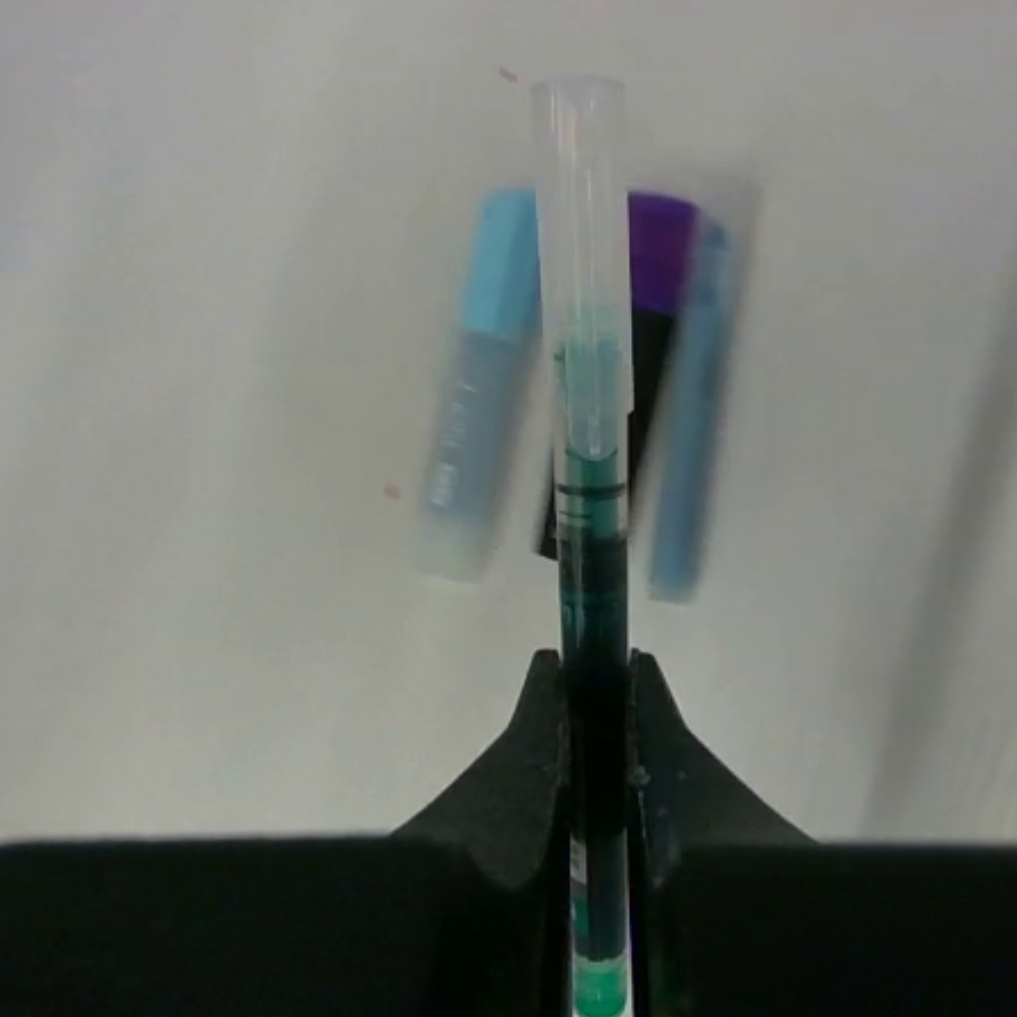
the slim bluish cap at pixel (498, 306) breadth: 2.0 centimetres
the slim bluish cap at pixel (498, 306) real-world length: 4.3 centimetres
